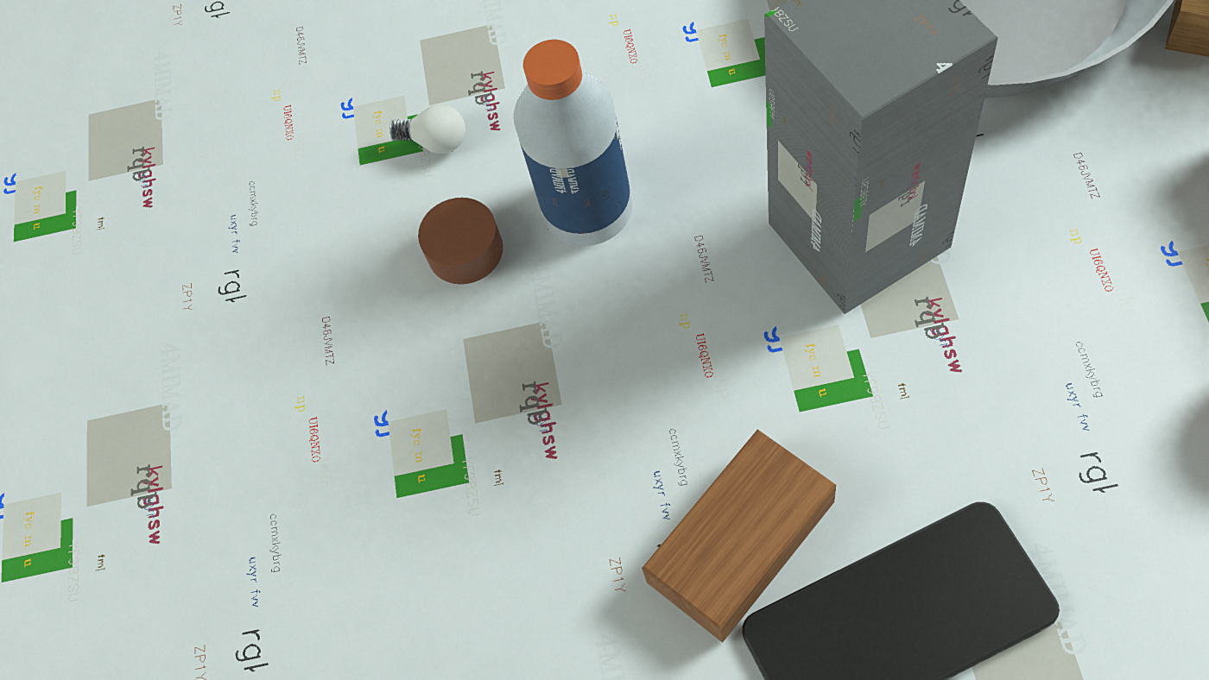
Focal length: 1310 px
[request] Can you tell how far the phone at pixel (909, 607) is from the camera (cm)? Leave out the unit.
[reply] 67.9
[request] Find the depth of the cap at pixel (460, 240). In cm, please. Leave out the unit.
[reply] 79.3
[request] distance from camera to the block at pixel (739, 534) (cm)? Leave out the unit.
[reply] 68.4
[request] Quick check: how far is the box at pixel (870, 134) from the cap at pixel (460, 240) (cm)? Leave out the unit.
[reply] 28.1
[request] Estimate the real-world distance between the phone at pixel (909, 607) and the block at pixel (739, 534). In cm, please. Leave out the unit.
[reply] 9.5
